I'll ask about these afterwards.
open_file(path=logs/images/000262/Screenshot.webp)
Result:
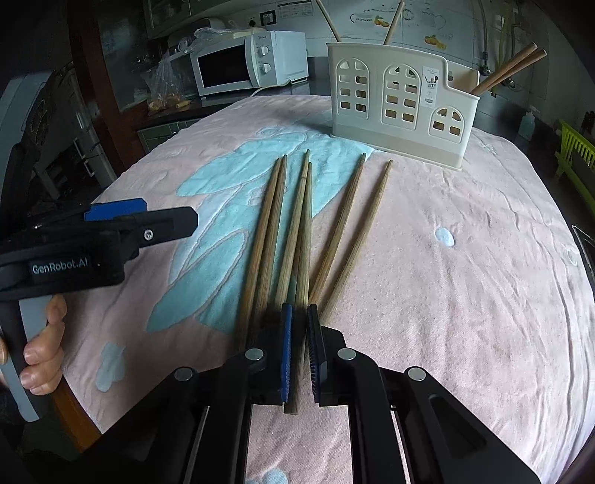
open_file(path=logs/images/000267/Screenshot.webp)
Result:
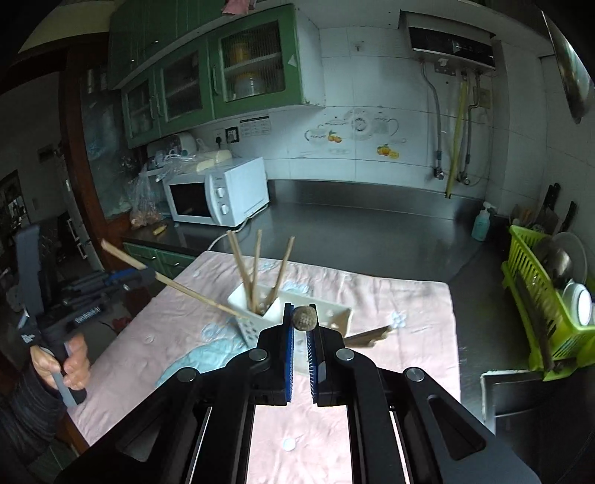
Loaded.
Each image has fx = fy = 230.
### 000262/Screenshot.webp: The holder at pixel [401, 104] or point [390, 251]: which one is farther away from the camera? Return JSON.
{"value": "holder at pixel [401, 104]"}

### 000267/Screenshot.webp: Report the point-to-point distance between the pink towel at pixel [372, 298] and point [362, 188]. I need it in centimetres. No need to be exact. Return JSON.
{"value_cm": 64}

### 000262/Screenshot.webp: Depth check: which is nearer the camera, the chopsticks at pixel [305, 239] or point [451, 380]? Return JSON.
{"value": "point [451, 380]"}

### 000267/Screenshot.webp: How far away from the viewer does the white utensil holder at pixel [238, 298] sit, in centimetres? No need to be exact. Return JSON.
{"value_cm": 38}

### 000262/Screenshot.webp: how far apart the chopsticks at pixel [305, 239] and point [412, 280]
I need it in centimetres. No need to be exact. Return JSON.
{"value_cm": 9}

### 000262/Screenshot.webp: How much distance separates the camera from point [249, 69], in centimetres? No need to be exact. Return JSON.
{"value_cm": 64}

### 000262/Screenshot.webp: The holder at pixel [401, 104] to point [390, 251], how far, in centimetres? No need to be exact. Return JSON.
{"value_cm": 19}

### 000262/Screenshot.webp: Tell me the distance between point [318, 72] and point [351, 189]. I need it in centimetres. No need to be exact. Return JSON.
{"value_cm": 103}

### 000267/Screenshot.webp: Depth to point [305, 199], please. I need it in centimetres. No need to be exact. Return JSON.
{"value_cm": 113}

